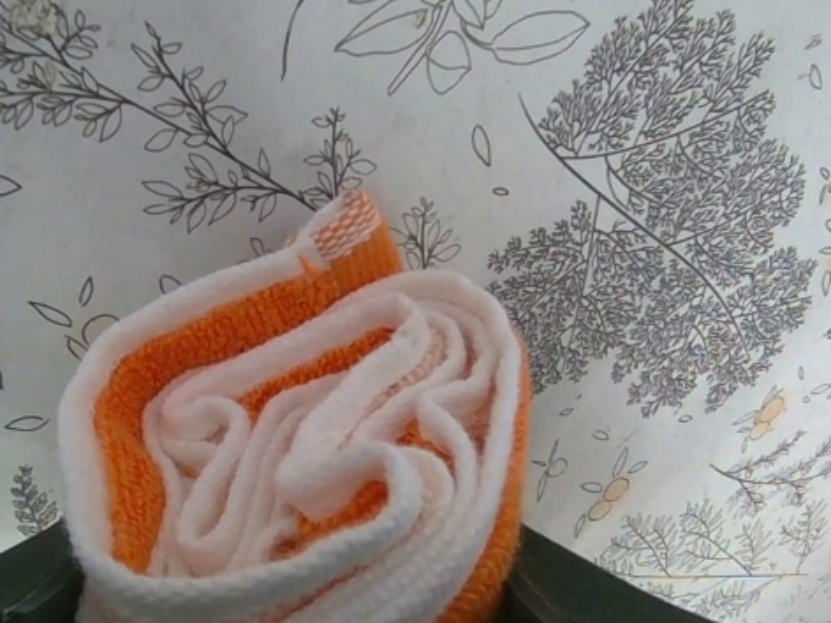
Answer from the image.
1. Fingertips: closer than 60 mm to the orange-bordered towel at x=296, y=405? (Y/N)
Y
